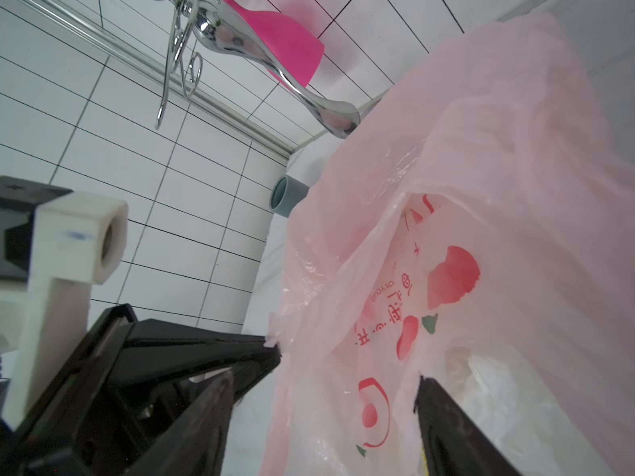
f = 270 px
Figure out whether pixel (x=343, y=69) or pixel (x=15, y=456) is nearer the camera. pixel (x=15, y=456)
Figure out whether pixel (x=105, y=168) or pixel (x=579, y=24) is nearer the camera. pixel (x=579, y=24)
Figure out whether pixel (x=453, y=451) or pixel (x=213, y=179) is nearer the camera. pixel (x=453, y=451)
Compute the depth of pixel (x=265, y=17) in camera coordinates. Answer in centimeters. 38.8cm
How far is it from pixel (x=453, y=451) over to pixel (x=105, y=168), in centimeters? 73.0cm
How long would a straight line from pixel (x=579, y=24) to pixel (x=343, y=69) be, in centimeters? 33.2cm
